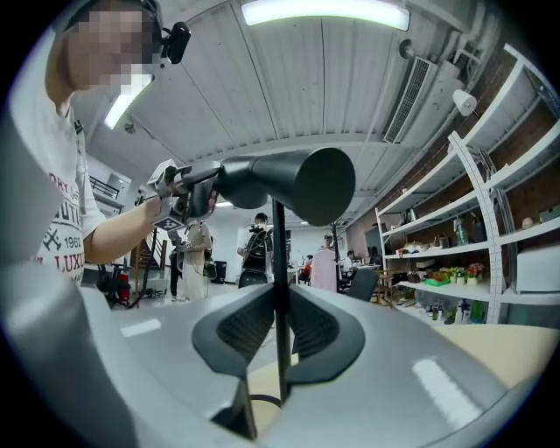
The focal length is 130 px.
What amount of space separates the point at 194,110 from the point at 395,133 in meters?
2.805

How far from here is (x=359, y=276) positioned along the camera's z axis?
991mm

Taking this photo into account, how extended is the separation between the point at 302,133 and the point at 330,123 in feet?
1.485

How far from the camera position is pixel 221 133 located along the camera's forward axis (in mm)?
1753

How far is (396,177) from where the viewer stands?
2212 mm

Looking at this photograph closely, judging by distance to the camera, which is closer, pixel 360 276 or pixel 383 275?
pixel 360 276

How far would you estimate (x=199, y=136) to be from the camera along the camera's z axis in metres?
1.744

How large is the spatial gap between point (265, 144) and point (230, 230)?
12.338 ft

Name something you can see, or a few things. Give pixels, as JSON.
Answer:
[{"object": "stem", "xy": [277, 262]}]

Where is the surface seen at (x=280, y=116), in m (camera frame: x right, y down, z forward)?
(-0.048, -1.459, 1.556)

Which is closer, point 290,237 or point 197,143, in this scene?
point 197,143

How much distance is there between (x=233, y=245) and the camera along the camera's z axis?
15.411ft

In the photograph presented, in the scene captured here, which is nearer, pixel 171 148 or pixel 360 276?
pixel 360 276

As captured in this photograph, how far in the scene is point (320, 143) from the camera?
1780 millimetres

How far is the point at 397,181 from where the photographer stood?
2.307 metres

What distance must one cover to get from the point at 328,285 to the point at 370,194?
301.7 centimetres

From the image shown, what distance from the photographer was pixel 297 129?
1775mm

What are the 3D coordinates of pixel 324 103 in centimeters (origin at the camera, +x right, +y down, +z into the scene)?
(51.9, -151.8, 132.5)
